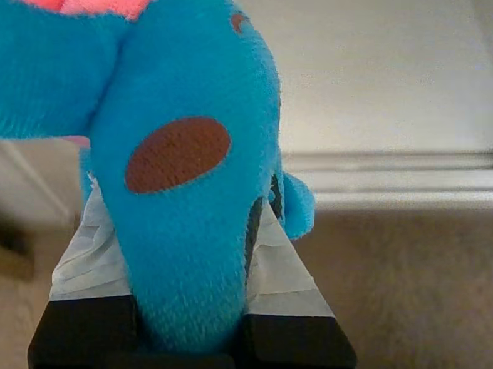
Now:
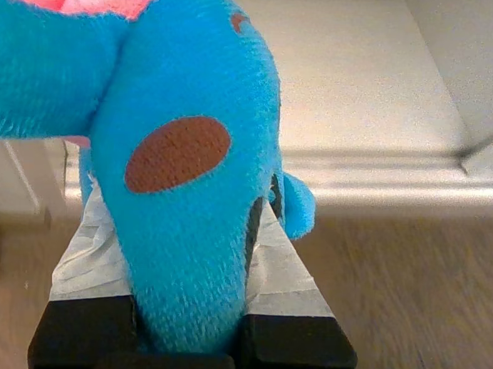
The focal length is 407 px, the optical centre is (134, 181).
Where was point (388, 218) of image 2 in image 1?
[414, 218]
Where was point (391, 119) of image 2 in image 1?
[428, 116]
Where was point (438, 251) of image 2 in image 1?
[464, 252]
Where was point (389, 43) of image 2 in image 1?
[436, 24]
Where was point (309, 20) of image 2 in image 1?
out of view
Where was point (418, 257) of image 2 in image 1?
[441, 259]
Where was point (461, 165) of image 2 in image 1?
out of view
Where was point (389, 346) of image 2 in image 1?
[404, 347]
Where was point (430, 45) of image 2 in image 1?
[482, 26]
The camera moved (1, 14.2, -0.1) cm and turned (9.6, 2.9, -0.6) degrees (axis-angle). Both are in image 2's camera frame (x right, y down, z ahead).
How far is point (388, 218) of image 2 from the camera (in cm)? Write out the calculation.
Same point in image 1: (414, 218)
Lens distortion: small
Without the rotation = (414, 218) rotated by (-9.6, -2.9, 0.6) degrees = (392, 289)
Parallax in y = 289 - 218 = 71 px
Pixels from centre = 289 - 181 = 108 px
Depth = (focal length × move down - pixels from centre × move ahead) / parallax = (407 × 14.2 - 108 × (-0.1)) / 71 = (5779.4 - (-10.8)) / 71 = 5790.2 / 71 = 81.6 cm
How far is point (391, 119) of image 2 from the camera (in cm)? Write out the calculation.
Same point in image 1: (428, 116)
Lens distortion: too large to triangulate
Estimated depth ≈ 83.3 cm
